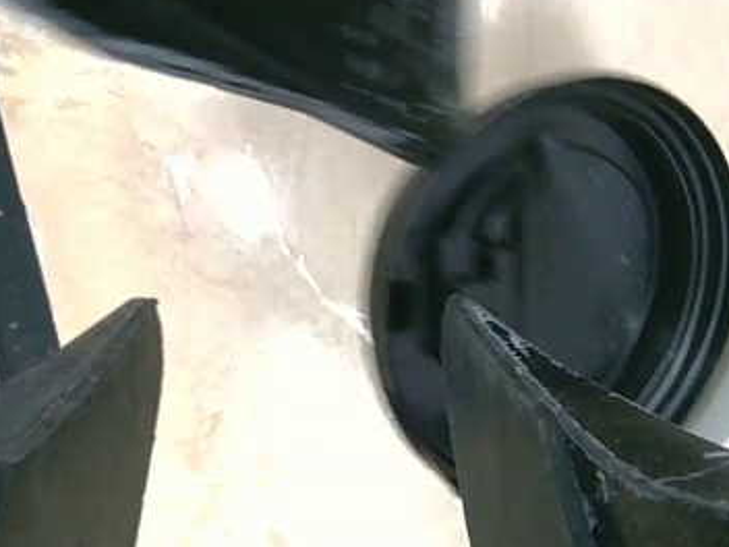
pixel (313,525) vs pixel (614,204) farther	pixel (313,525)
camera depth of pixel (127,295) (meters)	0.319
camera range to pixel (241,494) (meters)	0.309
farther from viewpoint pixel (510,429) vs pixel (280,498)	pixel (280,498)
viewer distance to pixel (672,295) (meters)	0.181
line length pixel (313,525) to pixel (127,295) (meters)	0.113
